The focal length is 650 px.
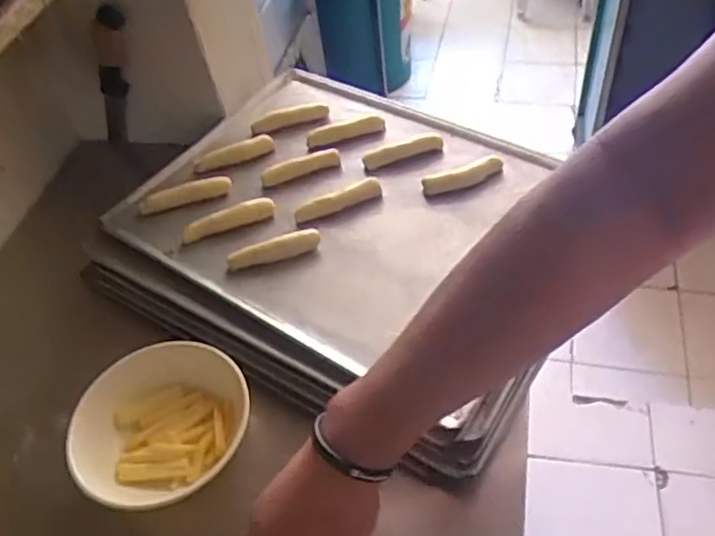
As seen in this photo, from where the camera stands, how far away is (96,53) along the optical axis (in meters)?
0.75

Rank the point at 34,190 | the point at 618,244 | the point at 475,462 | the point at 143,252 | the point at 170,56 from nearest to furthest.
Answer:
the point at 618,244 < the point at 475,462 < the point at 143,252 < the point at 170,56 < the point at 34,190

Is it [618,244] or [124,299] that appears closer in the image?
[618,244]

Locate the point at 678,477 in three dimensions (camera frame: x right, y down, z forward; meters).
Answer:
(0.664, 0.432, 1.309)

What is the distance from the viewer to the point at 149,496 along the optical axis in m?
0.52

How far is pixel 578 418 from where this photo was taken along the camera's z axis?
4.547ft

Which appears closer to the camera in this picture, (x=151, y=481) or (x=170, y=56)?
(x=151, y=481)

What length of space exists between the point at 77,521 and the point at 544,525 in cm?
98.3

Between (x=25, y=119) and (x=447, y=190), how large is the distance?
57.2 cm

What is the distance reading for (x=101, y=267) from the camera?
2.223 feet

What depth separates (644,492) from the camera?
1.30m

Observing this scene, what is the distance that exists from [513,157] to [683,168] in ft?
1.18

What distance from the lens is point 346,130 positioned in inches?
29.73

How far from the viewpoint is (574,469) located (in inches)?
52.57

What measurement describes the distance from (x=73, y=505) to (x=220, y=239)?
0.27m

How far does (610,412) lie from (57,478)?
1158 millimetres

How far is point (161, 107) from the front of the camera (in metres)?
0.83

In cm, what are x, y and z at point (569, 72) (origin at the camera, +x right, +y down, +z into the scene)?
(84.5, -78.0, 254.6)

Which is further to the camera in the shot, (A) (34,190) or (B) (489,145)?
(A) (34,190)

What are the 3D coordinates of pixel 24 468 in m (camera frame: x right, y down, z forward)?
(-0.291, 0.176, 0.576)

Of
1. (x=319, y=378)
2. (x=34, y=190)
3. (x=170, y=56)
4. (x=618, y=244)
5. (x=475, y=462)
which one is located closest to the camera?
(x=618, y=244)

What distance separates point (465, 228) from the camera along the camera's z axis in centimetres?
64.9

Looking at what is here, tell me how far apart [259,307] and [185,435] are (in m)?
0.13
